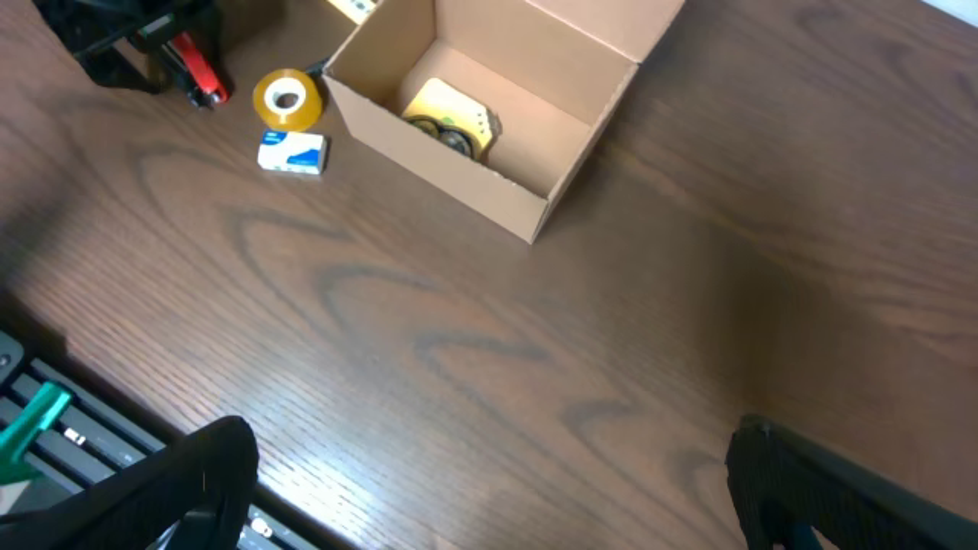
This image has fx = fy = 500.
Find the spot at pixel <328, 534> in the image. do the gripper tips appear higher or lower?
higher

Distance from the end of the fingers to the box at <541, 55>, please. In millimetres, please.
397

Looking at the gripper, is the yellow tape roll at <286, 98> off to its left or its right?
left

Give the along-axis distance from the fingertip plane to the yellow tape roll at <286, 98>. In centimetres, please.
39.8

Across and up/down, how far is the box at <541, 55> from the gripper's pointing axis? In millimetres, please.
46 right and 65 up

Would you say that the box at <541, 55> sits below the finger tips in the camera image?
no

